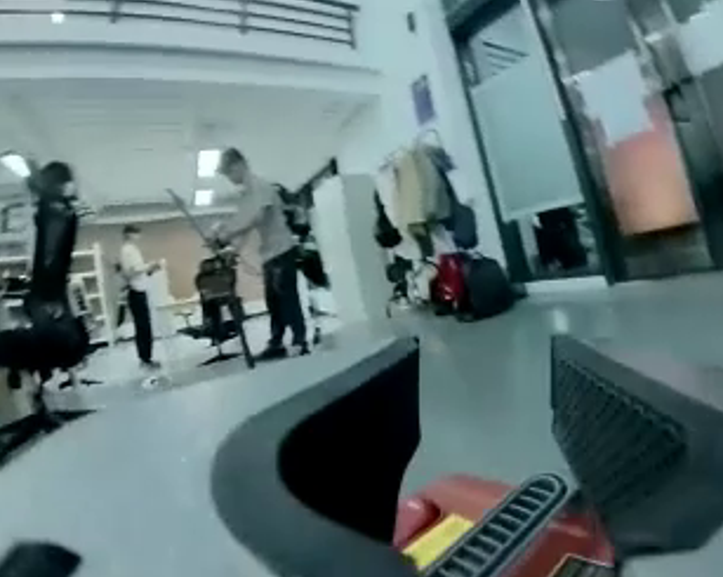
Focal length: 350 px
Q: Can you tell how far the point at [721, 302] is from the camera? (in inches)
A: about 48.8 inches
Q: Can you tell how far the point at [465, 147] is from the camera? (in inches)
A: about 115.1 inches
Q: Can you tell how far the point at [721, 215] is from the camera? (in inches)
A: about 54.7 inches
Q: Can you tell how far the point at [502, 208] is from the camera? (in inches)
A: about 117.7 inches
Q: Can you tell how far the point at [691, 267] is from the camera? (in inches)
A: about 65.8 inches
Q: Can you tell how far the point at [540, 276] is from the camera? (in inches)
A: about 113.7 inches
